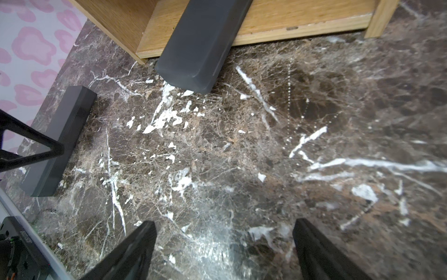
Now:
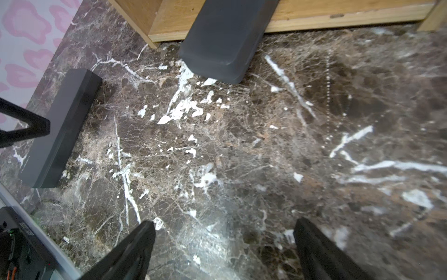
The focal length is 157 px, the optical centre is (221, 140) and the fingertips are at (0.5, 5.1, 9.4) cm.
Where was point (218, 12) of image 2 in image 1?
[188, 30]
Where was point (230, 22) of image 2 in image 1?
[197, 39]
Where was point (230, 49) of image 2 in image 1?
[197, 63]
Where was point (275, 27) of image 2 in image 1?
[242, 40]
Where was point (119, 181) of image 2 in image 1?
[108, 188]
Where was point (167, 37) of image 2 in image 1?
[151, 54]
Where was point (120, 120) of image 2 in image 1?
[111, 131]
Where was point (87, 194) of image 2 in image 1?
[80, 201]
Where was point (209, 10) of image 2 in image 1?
[182, 28]
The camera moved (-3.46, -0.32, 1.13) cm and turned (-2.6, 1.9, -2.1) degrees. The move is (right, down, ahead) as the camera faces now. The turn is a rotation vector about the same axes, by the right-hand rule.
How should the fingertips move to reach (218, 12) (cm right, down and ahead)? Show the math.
Same point in image 1: (188, 30)
Lens distortion: small
With the camera's turn undone = (188, 30) rotated by (2.6, -1.9, 2.1) degrees = (186, 17)
Parallax in x = 186 - 218 = -32 px
Pixels from centre = 186 - 221 = -35 px
Depth = (focal length · move right - pixels from centre · move ahead) / parallax = (157 · (-3.46) - (-35) · 1.13) / (-32) = (-543.22 - (-39.55)) / (-32) = -503.67 / (-32) = 15.7 cm
Right of the camera ≈ -0.3 cm
Down from the camera ≈ -11.9 cm
From the fingertips = (right, down, depth) - fingertips = (-0.3, -11.9, 15.7) - (0.5, 5.1, 9.4) = (-0.8, -17.0, 6.3) cm
If I closed now, would that point be between the fingertips? no
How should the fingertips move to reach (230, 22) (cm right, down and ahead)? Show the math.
Same point in image 1: (197, 39)
Lens distortion: small
With the camera's turn undone = (197, 39) rotated by (2.6, -1.9, 2.1) degrees = (195, 27)
Parallax in x = 195 - 230 = -35 px
Pixels from centre = 195 - 221 = -26 px
Depth = (focal length · move right - pixels from centre · move ahead) / parallax = (157 · (-3.46) - (-26) · 1.13) / (-35) = (-543.22 - (-29.38)) / (-35) = -513.84 / (-35) = 14.7 cm
Right of the camera ≈ 0.8 cm
Down from the camera ≈ -10.3 cm
From the fingertips = (right, down, depth) - fingertips = (0.8, -10.3, 14.7) - (0.5, 5.1, 9.4) = (0.3, -15.4, 5.3) cm
If I closed now, would that point be between the fingertips? no
